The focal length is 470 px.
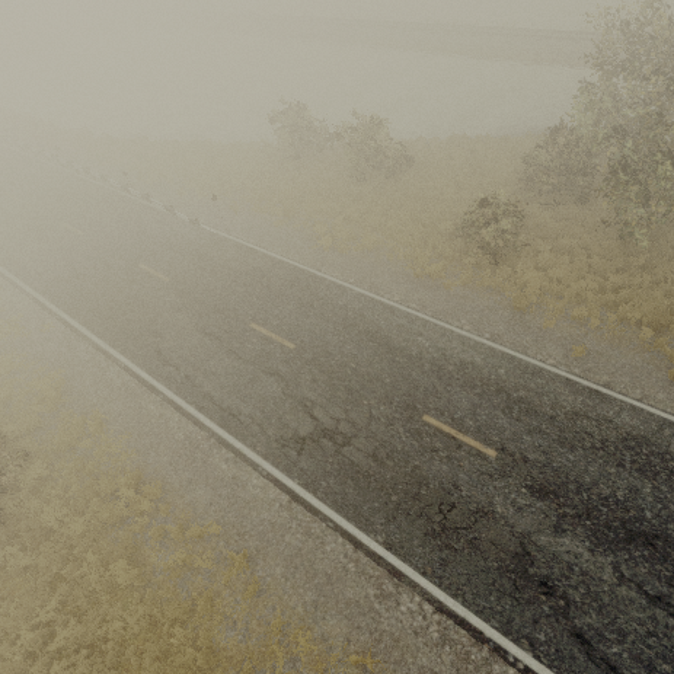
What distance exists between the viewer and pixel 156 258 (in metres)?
21.4

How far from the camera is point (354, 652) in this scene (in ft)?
30.2

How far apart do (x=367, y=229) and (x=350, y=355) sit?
7878 millimetres

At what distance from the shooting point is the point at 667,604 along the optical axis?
8.49m

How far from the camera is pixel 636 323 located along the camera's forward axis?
564 inches

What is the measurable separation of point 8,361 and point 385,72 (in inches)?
1356

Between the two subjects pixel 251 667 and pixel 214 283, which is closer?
pixel 251 667

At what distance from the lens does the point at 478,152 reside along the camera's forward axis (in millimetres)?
24672

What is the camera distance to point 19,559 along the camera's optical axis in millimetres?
12038

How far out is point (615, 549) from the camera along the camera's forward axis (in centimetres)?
939

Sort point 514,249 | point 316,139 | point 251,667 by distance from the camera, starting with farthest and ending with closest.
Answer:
point 316,139, point 514,249, point 251,667

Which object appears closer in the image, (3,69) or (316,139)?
(316,139)

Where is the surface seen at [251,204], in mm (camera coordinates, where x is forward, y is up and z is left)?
(24409, 6636, 4231)

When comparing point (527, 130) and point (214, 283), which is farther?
point (527, 130)

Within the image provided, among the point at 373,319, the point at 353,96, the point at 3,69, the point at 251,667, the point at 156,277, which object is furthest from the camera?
the point at 3,69

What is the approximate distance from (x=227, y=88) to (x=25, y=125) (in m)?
15.6

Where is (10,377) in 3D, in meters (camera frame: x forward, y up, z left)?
(17.53, -1.51, 11.51)

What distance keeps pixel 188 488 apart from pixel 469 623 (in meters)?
7.90
